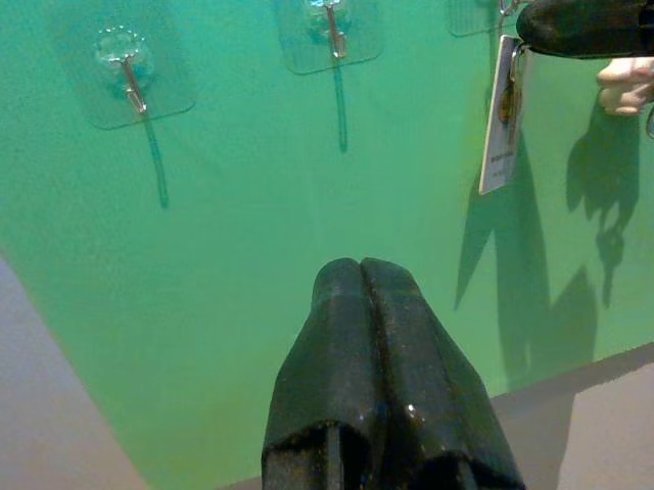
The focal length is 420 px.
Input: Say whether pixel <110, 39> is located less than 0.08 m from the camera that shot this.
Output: no
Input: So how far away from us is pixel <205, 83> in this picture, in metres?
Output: approximately 0.201 m
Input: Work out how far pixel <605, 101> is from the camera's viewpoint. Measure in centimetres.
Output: approximately 24.1 cm
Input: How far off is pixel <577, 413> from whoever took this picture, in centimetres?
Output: approximately 41.3 cm
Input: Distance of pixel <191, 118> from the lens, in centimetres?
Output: approximately 20.6 cm
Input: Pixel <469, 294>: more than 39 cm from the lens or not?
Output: no
